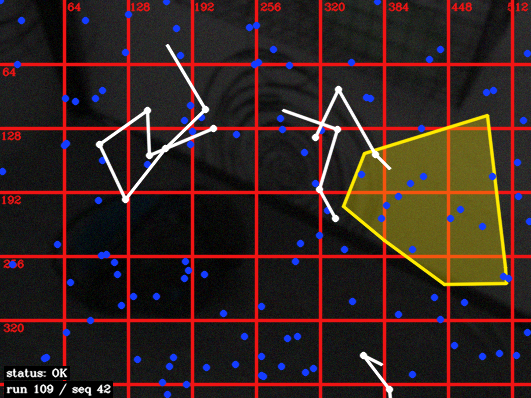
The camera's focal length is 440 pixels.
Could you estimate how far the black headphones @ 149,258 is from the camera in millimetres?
approximately 464 mm
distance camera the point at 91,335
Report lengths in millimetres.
approximately 506 mm
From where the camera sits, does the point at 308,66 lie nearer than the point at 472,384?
no
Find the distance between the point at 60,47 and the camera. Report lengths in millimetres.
approximately 799 mm
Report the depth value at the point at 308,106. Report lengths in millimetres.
approximately 599 mm
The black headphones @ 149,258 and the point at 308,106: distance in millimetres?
approximately 281 mm
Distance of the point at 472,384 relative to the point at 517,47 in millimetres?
approximately 329 mm
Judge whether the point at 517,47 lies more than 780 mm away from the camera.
no
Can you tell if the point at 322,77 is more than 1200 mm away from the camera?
no
